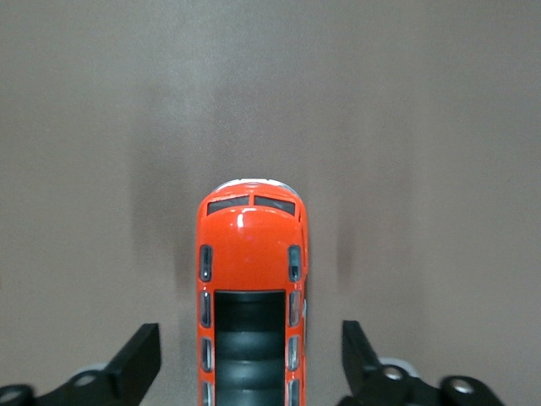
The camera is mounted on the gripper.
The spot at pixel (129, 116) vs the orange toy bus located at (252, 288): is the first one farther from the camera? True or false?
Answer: true
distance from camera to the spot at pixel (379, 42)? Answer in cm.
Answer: 17.1 cm
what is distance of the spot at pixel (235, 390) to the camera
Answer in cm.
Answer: 12.5 cm
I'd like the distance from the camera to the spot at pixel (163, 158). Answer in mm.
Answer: 170 mm
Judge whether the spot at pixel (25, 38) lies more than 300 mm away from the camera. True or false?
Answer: false
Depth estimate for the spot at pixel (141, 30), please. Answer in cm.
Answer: 16.7 cm
